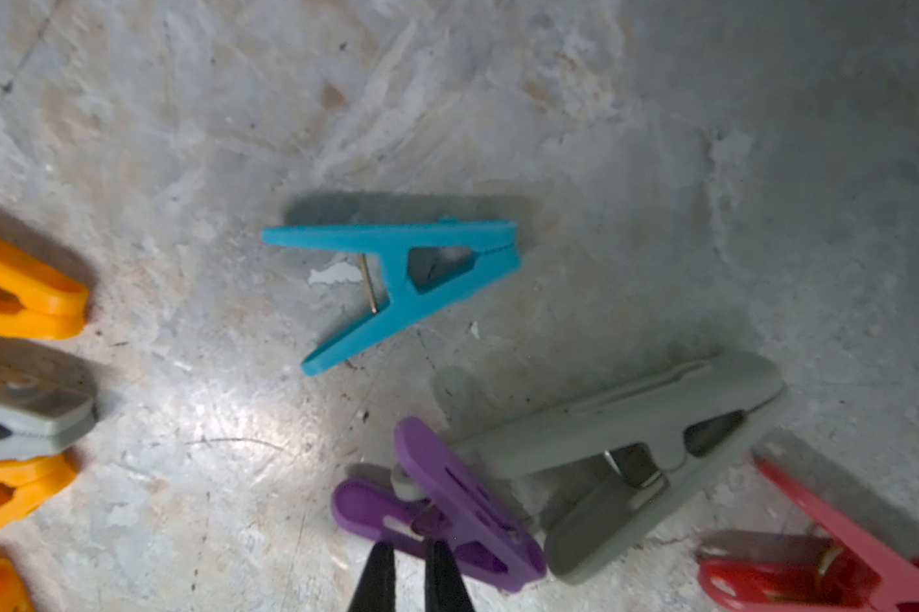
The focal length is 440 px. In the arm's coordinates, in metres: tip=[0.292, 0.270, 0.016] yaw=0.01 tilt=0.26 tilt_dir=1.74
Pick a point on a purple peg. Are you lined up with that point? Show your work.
Purple peg: pixel (496, 550)
Going straight down, the gripper lands at: (400, 532)
Error right in the picture ≈ 0.021 m
Error up in the picture ≈ 0.005 m (measured in the arm's xy plane; from this camera angle, the point appears below the landing spot)
Picture right, in the arm's axes = (cos(yaw), sin(yaw)) = (cos(0.01), sin(0.01)) = (1.000, 0.010)
Picture up, in the arm's axes = (-sin(yaw), cos(yaw)) = (-0.010, 1.000)
Move = error right × picture right + error up × picture up = 0.021 × (1.000, 0.010) + 0.005 × (-0.010, 1.000) = (0.021, 0.005) m
Target = tip + move = (0.292, 0.270) + (0.021, 0.005) = (0.313, 0.275) m
Distance to move = √(0.021² + 0.005²) = 0.022 m
Lined up (within 0.02 m)? 0.022 ≥ 0.02, so no
